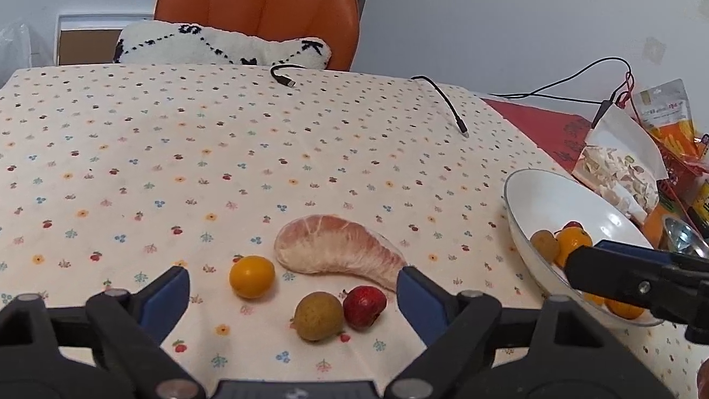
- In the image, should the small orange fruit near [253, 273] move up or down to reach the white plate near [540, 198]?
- up
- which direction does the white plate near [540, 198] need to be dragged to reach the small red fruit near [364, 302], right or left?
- left
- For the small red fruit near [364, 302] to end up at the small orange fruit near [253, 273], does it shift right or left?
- left
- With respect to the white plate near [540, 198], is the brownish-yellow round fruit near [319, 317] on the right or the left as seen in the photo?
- left
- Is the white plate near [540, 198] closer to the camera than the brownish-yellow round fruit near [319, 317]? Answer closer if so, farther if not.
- farther
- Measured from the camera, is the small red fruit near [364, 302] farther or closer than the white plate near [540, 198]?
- closer
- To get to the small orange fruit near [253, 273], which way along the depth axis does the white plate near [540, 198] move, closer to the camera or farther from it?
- closer
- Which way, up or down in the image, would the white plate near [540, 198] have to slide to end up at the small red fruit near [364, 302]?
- down
